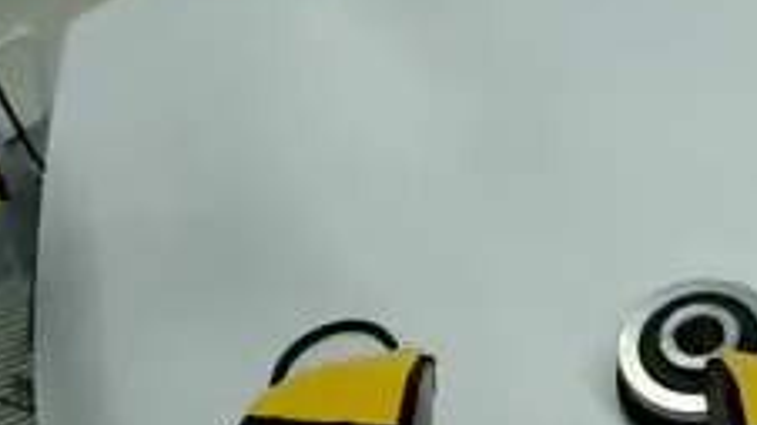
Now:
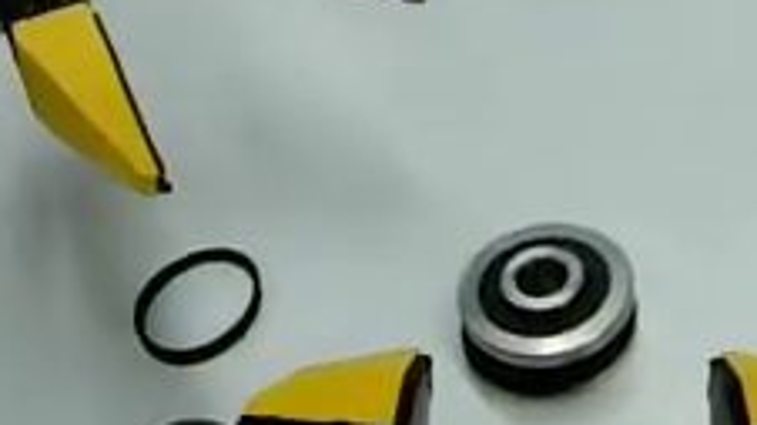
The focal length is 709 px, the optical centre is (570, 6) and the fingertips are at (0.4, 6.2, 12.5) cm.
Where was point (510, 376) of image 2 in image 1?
out of view
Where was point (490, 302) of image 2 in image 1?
[641, 359]
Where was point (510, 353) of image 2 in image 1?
[663, 406]
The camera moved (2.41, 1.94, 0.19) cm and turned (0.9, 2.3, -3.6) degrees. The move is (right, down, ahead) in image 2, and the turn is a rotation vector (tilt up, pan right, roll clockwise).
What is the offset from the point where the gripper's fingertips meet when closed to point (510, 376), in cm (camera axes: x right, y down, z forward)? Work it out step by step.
Match in image 1: out of view, so can't triangulate
Depth by eye ~ 14.5 cm
Right of the camera ~ -1.4 cm
Down from the camera ~ 8.4 cm
Offset = (right, down, depth) - fingertips = (-1.4, 8.4, 14.5) - (0.4, 6.2, 12.5) = (-1.8, 2.2, 2.0) cm
Between the fingers? no
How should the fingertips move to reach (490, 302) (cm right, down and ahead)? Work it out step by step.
Match in image 1: (641, 359)
Lens distortion: too large to triangulate
Depth by eye ~ 15.2 cm
Right of the camera ~ -1.8 cm
Down from the camera ~ 6.8 cm
Offset = (right, down, depth) - fingertips = (-1.8, 6.8, 15.2) - (0.4, 6.2, 12.5) = (-2.2, 0.6, 2.7) cm
Between the fingers? no
